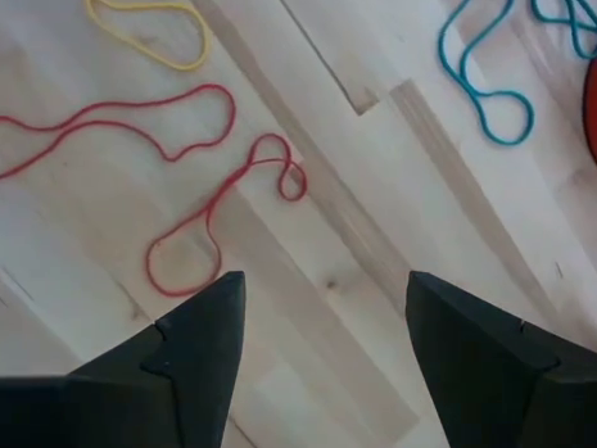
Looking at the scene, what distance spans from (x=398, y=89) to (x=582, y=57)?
0.143m

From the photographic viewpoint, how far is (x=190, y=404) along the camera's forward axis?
0.065 meters

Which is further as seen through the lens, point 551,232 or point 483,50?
point 551,232

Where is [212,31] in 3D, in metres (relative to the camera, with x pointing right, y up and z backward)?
(-0.049, 0.111, -0.238)

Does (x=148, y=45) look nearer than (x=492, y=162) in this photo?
Yes

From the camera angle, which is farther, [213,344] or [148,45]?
[148,45]

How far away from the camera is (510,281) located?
0.302 meters

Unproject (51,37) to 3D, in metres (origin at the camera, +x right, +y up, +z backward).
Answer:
(-0.132, 0.100, -0.220)

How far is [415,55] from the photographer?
267mm

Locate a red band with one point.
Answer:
[221,193]

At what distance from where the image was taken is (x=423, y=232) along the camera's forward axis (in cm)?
28.2

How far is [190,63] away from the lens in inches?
9.34

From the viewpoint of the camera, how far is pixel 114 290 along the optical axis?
0.242 m

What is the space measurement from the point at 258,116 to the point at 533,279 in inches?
9.06

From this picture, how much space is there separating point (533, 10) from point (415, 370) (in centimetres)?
26.0

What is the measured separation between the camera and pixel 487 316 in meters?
0.079

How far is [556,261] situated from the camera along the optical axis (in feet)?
1.014

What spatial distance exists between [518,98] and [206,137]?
0.213 metres
